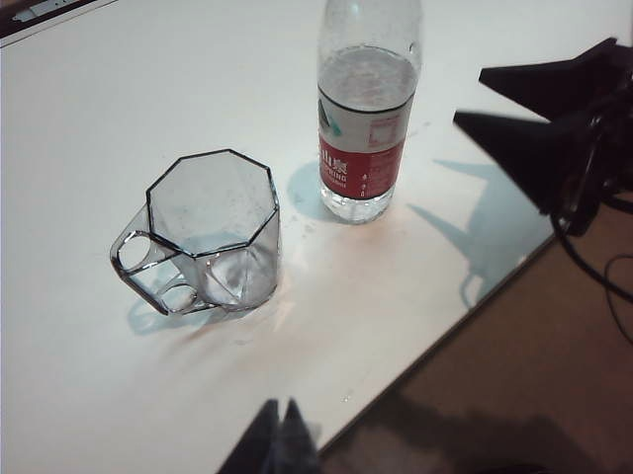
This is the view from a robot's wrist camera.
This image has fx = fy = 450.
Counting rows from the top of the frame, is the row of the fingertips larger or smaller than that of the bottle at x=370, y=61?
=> Larger
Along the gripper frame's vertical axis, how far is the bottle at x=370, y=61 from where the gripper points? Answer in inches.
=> Up 1.6 in
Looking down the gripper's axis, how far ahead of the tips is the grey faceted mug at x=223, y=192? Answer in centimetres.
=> ~23.5 cm
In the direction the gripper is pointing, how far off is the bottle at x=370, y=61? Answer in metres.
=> ~0.219 m
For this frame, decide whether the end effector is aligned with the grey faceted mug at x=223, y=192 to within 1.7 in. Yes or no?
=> No
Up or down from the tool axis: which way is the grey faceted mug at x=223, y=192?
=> Down
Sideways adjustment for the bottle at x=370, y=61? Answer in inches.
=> Right 1.3 in
